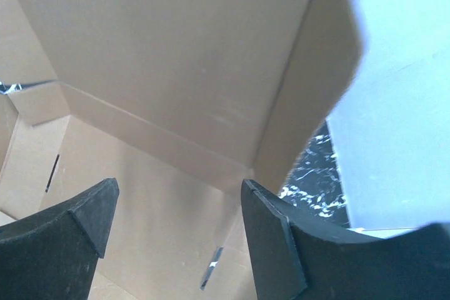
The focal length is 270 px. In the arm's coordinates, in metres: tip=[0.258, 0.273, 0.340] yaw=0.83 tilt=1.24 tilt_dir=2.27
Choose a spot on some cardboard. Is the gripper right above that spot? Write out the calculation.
Cardboard: at (175, 106)
Going straight down, the gripper lands at: (123, 223)
Gap right in the picture ≈ 0.018 m
Gap up in the picture ≈ 0.086 m
Picture right, in the arm's axes = (cos(yaw), sin(yaw)) = (cos(0.83), sin(0.83)) = (0.675, 0.738)
Picture up, in the arm's axes = (-sin(yaw), cos(yaw)) = (-0.738, 0.675)
Move = gap right × picture right + gap up × picture up = 0.018 × (0.675, 0.738) + 0.086 × (-0.738, 0.675) = (-0.051, 0.071) m
Goal = tip + move = (0.258, 0.273) + (-0.051, 0.071) = (0.207, 0.344) m
Distance to move = √((-0.051)² + 0.071²) = 0.087 m
Lined up (within 0.02 m)? 0.087 ≥ 0.02, so no
